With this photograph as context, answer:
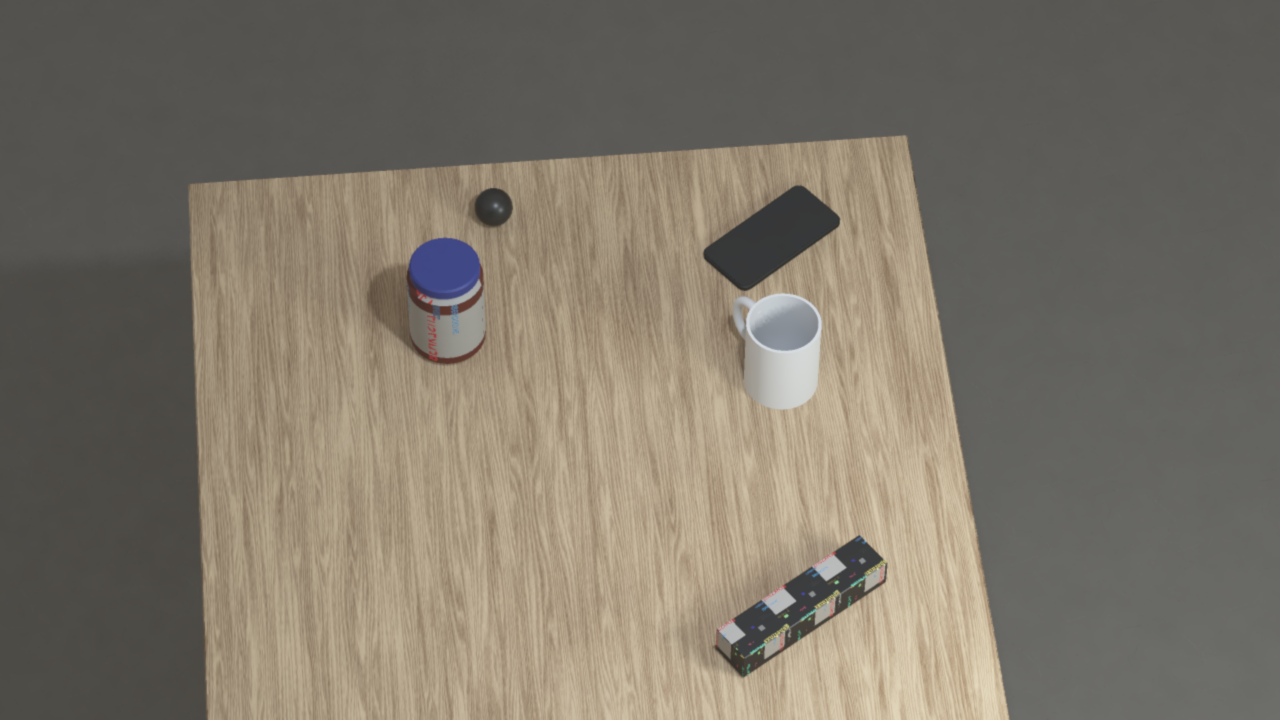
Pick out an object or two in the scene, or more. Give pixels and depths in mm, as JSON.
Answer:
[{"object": "mug", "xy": [780, 349], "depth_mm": 4394}, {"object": "ball", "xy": [493, 207], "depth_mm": 4470}]

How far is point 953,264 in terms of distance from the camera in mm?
5347

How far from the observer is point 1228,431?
5184mm

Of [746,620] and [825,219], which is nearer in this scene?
[746,620]

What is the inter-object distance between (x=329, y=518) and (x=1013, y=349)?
1300 mm

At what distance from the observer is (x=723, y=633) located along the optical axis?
162.75 inches

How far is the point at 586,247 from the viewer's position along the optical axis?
4485 mm

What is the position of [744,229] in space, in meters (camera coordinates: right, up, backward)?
(0.116, 0.145, -4.491)

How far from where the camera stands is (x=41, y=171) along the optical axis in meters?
5.434

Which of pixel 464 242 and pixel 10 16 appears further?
pixel 10 16

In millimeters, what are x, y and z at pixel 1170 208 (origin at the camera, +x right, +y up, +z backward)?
(707, 202, -5407)

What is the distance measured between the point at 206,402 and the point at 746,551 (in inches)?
23.92

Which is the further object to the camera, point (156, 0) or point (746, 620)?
point (156, 0)

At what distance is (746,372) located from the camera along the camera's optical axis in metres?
4.346

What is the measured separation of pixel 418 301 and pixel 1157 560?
120.1 cm

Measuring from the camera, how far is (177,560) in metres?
5.054

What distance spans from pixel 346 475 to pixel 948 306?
49.22 inches

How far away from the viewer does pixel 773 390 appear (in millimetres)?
4327
